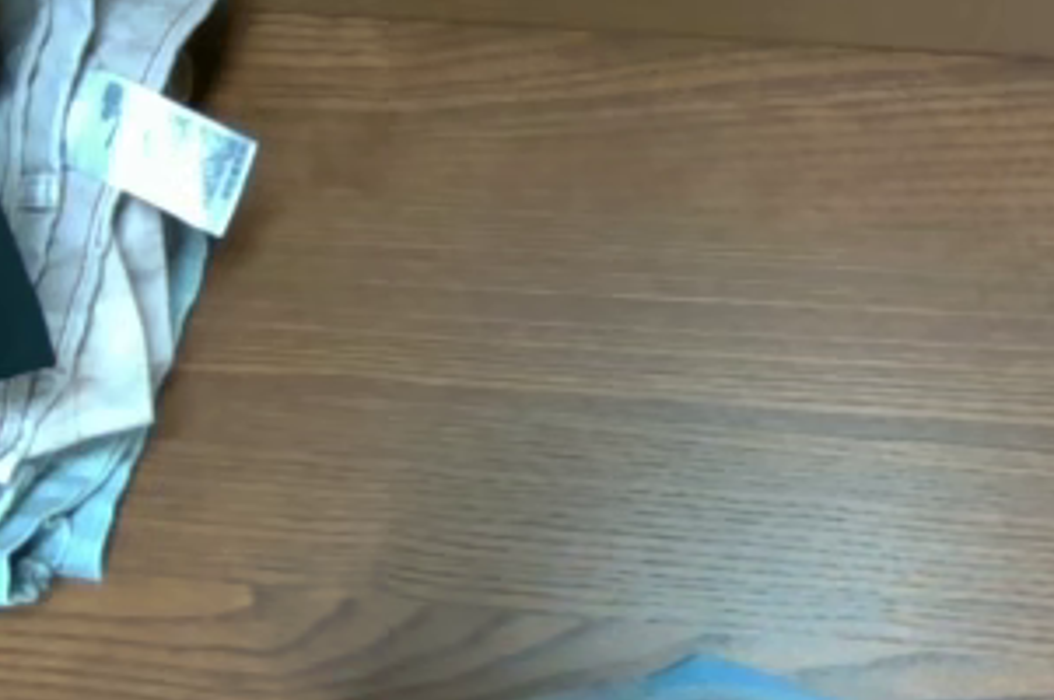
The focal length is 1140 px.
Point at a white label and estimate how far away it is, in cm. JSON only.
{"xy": [145, 141], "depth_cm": 40.6}
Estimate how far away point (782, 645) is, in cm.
44.0
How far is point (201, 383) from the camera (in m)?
0.469
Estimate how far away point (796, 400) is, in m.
0.458
